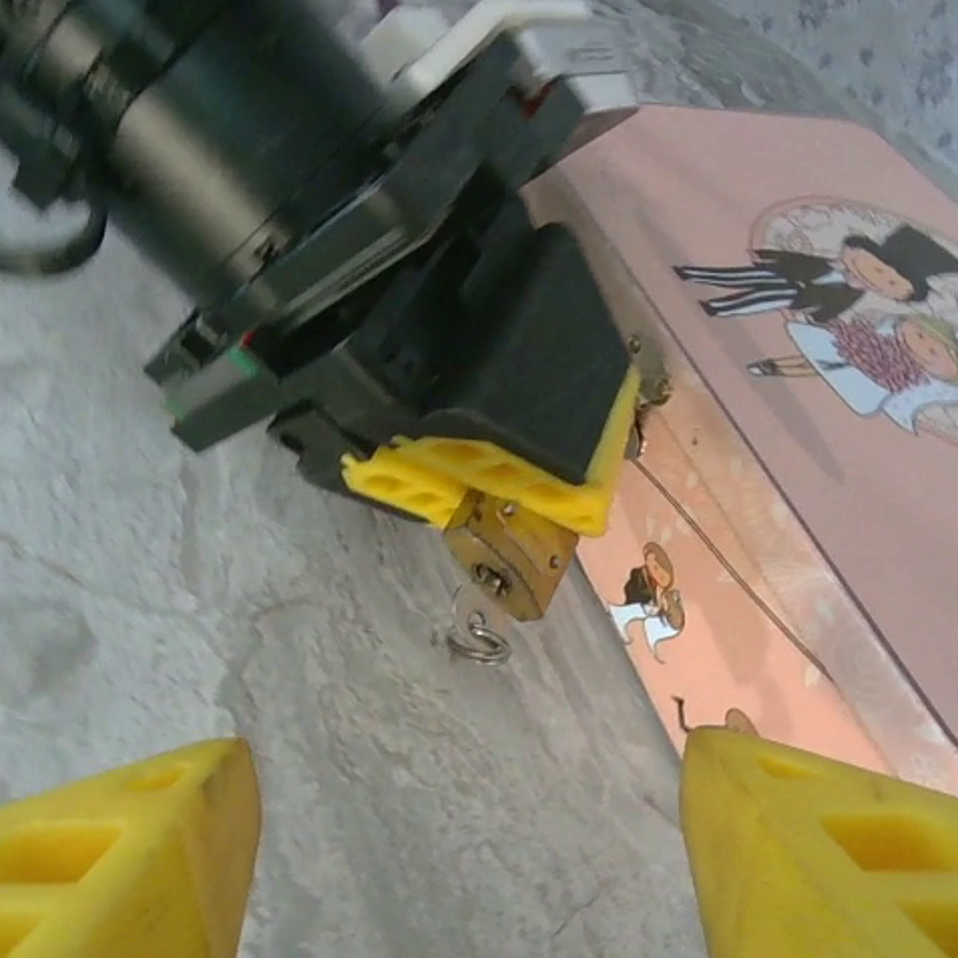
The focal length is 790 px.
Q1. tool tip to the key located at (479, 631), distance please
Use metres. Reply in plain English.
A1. I'd put it at 0.142 m.

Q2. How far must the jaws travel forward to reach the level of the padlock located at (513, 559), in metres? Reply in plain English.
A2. 0.072 m along the approach axis.

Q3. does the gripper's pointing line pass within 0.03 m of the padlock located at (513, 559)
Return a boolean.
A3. true

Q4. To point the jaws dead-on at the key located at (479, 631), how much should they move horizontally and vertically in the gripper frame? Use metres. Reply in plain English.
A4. You'd move 0.003 m to the right and 0.072 m down.

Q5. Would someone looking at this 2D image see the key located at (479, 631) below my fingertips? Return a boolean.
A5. False.

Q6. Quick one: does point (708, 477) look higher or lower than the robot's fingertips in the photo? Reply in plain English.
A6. In the photo, point (708, 477) appears higher than the robot's fingertips.

